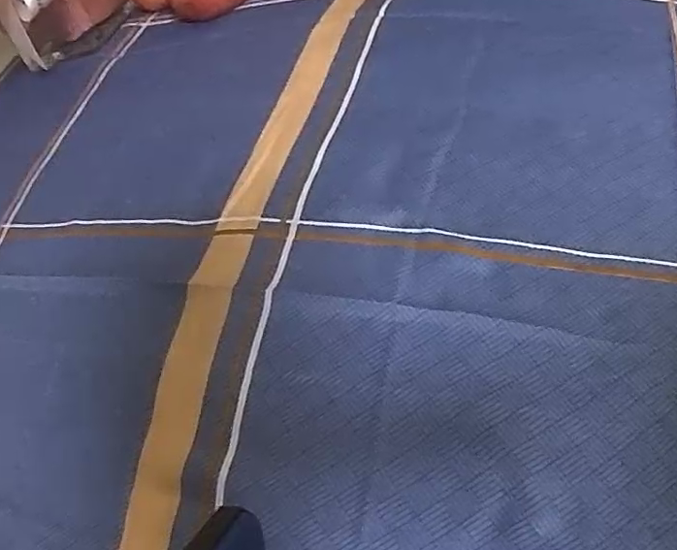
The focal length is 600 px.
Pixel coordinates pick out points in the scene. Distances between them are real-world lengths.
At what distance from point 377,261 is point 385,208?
3.1 cm

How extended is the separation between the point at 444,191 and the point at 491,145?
3.7 centimetres

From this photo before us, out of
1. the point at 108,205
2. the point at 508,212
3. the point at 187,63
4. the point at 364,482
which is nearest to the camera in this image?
the point at 364,482

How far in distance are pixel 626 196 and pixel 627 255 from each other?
34 mm

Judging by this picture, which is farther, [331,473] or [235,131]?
[235,131]

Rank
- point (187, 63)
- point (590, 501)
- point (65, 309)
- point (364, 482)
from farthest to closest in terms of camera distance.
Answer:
point (187, 63) > point (65, 309) > point (364, 482) > point (590, 501)

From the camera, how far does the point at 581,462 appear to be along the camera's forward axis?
19.0 cm

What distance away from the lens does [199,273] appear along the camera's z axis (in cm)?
29.0

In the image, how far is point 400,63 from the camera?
34.2 centimetres

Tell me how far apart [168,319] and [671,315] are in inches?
8.90

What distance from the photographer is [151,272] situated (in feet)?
0.986

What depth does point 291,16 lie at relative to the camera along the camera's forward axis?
0.411m

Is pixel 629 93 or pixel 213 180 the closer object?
pixel 629 93

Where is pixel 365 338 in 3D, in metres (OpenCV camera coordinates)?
(0.011, 0.026, 0.243)

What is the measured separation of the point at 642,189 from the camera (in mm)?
247

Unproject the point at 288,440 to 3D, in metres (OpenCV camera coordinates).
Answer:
(-0.021, 0.064, 0.227)

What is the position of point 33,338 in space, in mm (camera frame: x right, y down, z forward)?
(-175, 30, 304)

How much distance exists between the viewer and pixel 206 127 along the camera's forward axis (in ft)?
1.174

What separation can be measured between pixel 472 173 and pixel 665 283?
0.106m

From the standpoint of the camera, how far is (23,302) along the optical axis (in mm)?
324

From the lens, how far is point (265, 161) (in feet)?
1.060

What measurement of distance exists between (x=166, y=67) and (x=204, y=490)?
1.044ft
